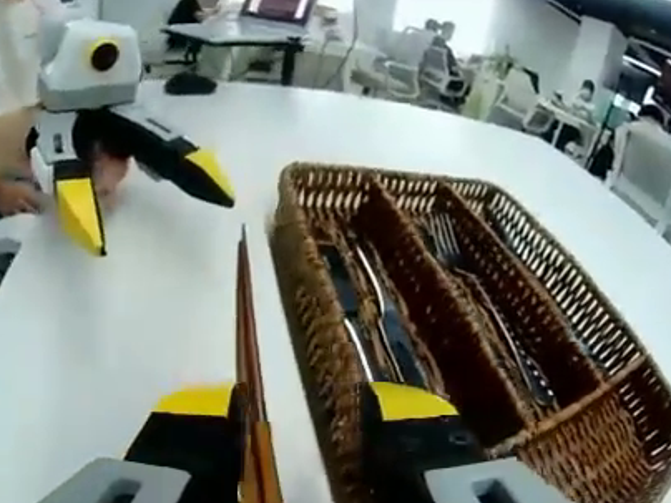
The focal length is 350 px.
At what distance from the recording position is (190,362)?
0.19 metres

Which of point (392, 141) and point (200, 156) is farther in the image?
point (392, 141)

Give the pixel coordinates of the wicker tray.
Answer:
(610, 437)

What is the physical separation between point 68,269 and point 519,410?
1.036 feet

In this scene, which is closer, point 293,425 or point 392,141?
point 293,425

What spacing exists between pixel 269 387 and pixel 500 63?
351.3 centimetres

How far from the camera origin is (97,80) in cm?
18.3

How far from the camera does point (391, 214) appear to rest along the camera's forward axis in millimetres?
294

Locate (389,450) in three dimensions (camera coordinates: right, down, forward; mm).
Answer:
(14, 48, 75)

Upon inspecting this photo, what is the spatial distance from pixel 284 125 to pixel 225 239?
0.827ft

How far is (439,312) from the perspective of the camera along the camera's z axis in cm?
23.5

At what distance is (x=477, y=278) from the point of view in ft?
0.99

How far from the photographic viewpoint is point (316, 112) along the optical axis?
0.52 m

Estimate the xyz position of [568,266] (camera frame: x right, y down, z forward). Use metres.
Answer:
(0.224, 0.016, 0.283)

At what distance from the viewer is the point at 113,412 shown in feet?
0.49

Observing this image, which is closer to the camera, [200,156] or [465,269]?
[200,156]

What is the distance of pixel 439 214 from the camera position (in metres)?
0.35

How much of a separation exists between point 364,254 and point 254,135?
9.26 inches
